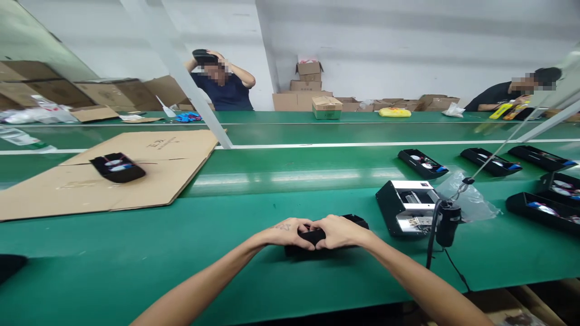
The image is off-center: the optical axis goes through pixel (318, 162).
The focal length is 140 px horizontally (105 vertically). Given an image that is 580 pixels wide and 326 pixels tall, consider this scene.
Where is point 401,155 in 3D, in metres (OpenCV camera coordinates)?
(0.447, -0.049, 0.764)

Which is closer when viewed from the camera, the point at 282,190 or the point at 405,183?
the point at 405,183

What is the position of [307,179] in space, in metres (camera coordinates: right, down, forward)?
(-0.050, 0.100, 0.640)

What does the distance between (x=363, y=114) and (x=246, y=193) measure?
55.56 inches

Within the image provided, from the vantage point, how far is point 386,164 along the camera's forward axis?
0.745 m

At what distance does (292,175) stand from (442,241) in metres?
0.568

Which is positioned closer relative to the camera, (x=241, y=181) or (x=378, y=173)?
(x=241, y=181)

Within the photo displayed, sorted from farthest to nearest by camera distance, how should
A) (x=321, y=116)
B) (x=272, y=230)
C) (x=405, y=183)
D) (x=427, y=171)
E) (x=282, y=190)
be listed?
1. (x=321, y=116)
2. (x=427, y=171)
3. (x=282, y=190)
4. (x=405, y=183)
5. (x=272, y=230)

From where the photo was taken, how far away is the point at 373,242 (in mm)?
285

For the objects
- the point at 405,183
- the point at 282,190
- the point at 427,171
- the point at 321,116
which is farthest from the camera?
the point at 321,116

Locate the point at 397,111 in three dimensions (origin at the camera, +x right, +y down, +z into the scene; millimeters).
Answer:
(740, -633, 1339)

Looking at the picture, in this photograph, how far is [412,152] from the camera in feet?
2.563

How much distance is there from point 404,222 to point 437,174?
42.4cm

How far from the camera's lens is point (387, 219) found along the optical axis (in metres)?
0.466

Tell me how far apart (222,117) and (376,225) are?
6.004ft

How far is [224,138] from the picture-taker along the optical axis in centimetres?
76.3

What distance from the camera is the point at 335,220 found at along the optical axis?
1.120 ft

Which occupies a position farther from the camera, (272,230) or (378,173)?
(378,173)

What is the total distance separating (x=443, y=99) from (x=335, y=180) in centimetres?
393.8

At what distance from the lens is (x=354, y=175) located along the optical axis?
672 mm

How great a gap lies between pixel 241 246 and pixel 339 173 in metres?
0.495

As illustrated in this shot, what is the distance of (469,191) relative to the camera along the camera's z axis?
394mm

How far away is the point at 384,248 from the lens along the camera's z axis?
0.279 m
